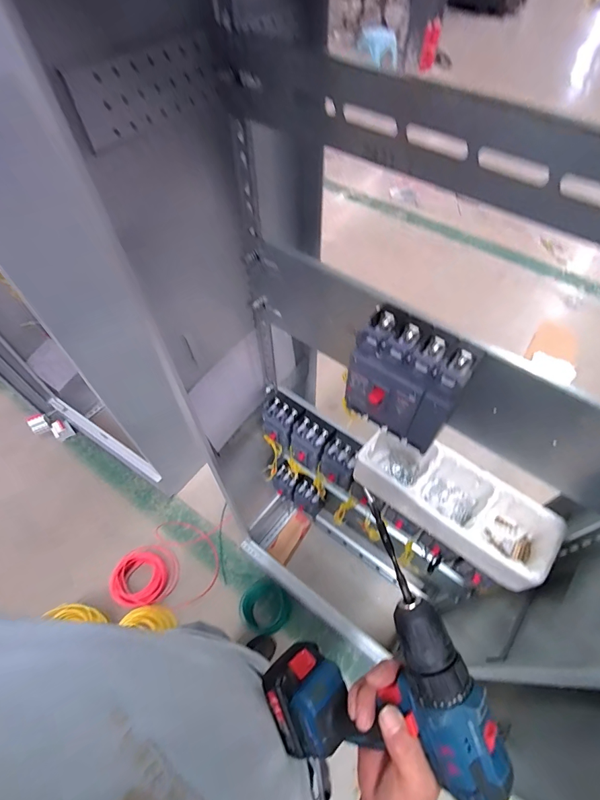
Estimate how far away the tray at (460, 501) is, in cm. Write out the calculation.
Edges: (362, 447), (553, 565)
Actual size ≈ 39.9 cm
Size in pixels = √((553 − 362)² + (565 − 447)²) = 225 px
Focal length ≈ 370 px
Distance = focal length × actual size ÷ size in pixels = 370 × 39.9 ÷ 225 = 65.6 cm
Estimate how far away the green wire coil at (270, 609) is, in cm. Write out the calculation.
Edges: (247, 588), (282, 628)
Actual size ≈ 20.9 cm
Size in pixels = √((282 − 247)² + (628 − 588)²) = 53 px
Distance = focal length × actual size ÷ size in pixels = 370 × 20.9 ÷ 53 = 145.9 cm
